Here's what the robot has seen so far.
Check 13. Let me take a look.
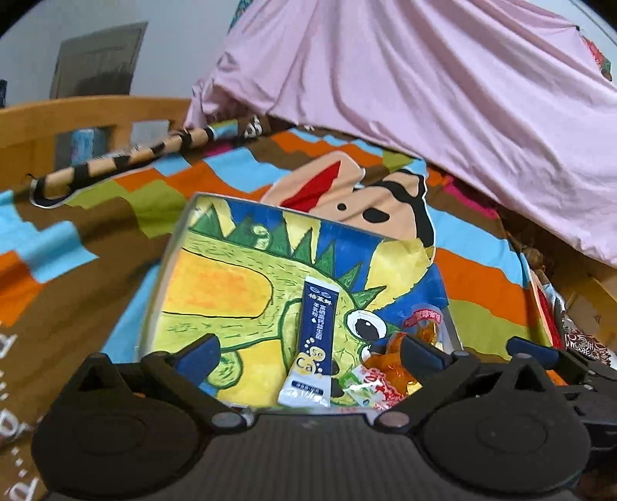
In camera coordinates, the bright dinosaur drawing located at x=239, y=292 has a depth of 30.5 cm.
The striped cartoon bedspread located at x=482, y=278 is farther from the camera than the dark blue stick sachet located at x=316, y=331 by 14.7 cm.
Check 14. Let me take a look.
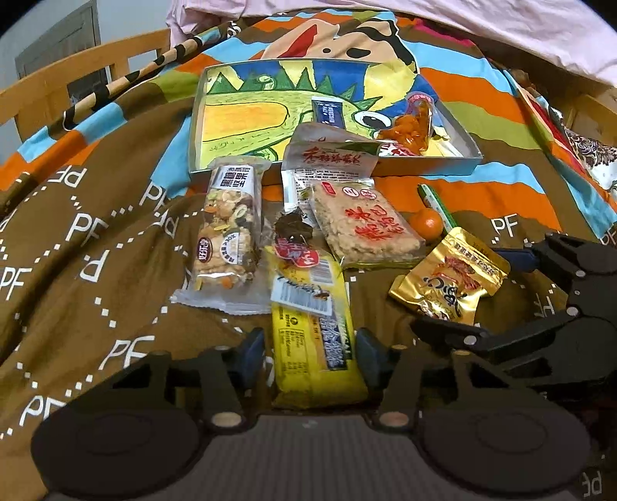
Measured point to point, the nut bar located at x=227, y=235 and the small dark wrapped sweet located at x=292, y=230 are 5.3 cm apart.
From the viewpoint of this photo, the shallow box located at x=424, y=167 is 30.3 cm away.
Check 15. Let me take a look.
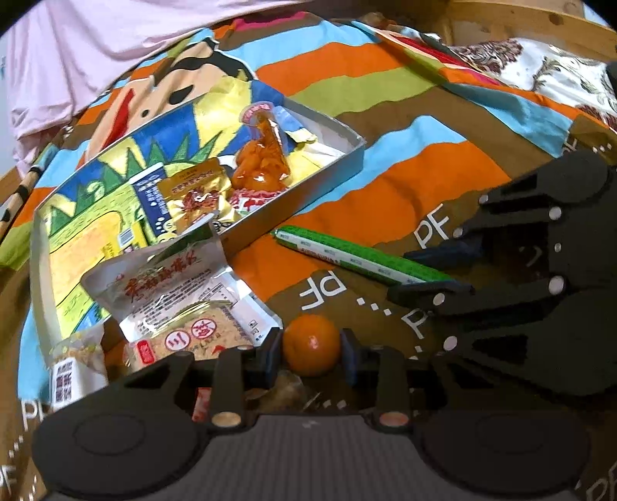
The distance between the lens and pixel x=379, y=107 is 31.2 cm.
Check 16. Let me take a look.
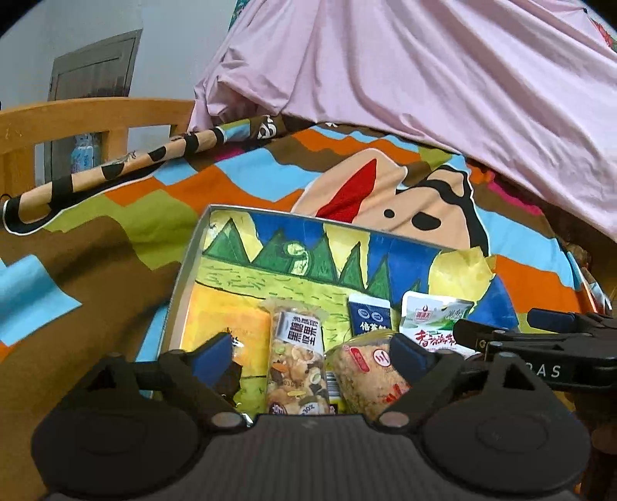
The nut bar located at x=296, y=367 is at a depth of 16.6 cm.
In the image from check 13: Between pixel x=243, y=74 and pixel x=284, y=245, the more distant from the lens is pixel x=243, y=74.
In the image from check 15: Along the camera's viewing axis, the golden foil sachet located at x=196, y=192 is 24.0 cm out.
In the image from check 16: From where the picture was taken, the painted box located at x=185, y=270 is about 21.1 cm away.
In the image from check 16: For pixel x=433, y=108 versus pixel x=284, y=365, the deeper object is pixel x=433, y=108.
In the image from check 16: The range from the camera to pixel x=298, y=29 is 53.2 cm.
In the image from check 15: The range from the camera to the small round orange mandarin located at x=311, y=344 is 13.8 cm.
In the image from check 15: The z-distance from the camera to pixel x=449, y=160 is 21.8 cm.
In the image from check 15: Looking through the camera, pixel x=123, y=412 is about 5.3 cm away.
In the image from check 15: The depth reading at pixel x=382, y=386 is 7.7 cm.
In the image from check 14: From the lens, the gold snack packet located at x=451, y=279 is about 18.6 cm away.
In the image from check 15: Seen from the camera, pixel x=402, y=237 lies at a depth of 19.3 cm.
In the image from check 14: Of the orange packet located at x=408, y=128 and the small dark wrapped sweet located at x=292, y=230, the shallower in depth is the small dark wrapped sweet.
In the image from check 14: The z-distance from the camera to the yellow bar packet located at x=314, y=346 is 14.7 cm.
